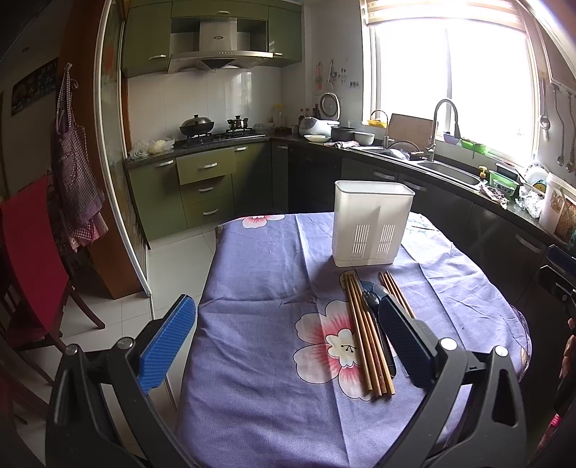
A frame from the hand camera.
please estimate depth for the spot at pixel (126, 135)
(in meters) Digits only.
1.48
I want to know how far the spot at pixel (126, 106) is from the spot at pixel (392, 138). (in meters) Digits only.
2.31
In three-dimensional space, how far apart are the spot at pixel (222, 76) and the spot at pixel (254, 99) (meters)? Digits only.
0.47
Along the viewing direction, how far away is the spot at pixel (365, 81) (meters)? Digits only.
1.45
